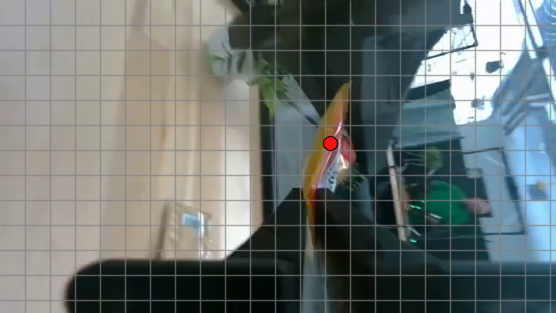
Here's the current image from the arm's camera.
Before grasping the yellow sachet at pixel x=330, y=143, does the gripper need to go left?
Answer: no
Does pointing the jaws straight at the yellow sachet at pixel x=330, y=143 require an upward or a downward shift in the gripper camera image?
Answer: up
